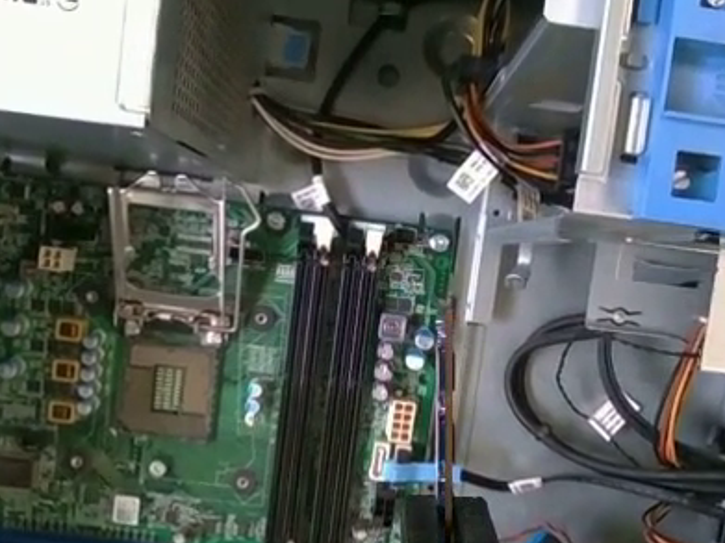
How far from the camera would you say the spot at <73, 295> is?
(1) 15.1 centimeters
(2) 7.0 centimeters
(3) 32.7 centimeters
3
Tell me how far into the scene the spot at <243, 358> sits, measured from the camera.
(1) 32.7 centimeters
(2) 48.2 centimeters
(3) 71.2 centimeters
1
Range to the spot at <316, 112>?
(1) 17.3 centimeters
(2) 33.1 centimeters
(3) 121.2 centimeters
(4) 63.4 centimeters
2
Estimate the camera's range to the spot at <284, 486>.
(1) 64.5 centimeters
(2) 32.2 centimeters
2
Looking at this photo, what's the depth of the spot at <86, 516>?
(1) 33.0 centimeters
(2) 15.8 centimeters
1
